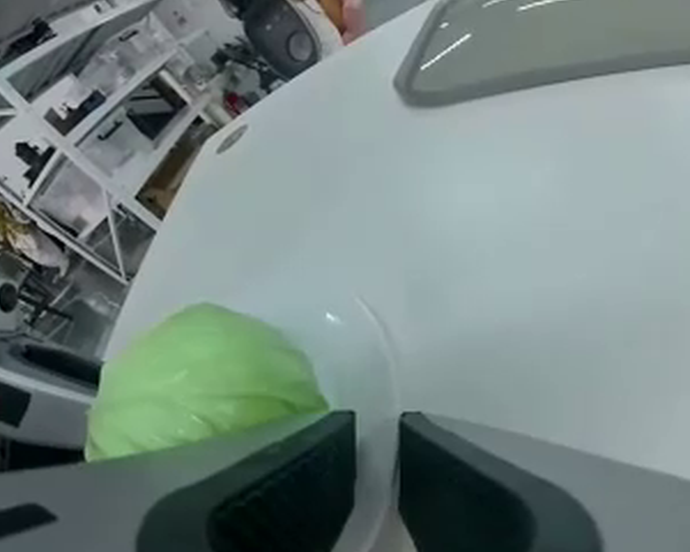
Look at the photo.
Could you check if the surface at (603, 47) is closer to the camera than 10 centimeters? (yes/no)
No.
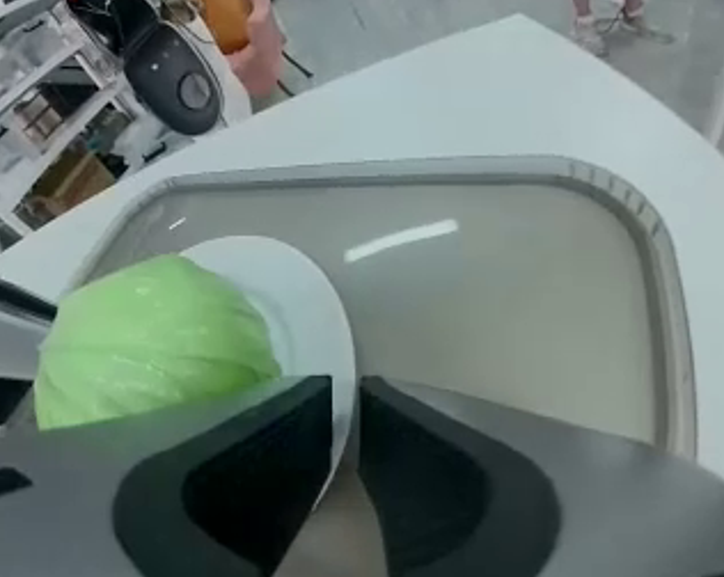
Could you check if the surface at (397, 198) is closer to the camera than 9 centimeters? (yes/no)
No.
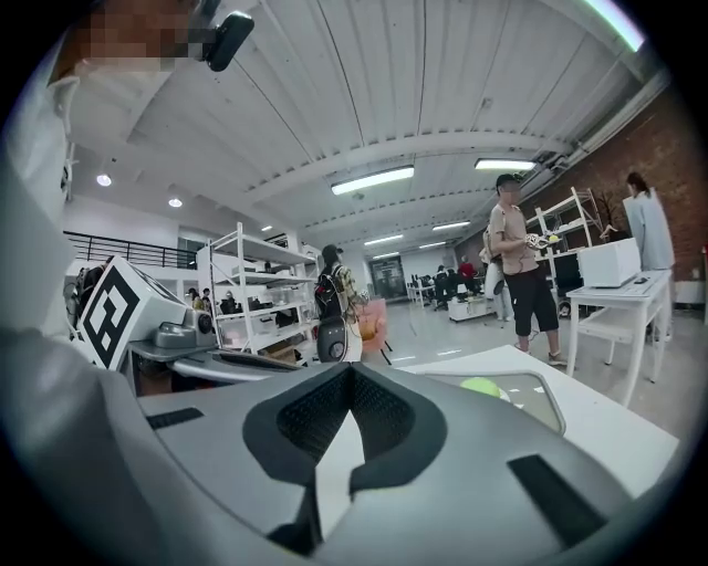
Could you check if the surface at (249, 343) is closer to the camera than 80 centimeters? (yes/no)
No.
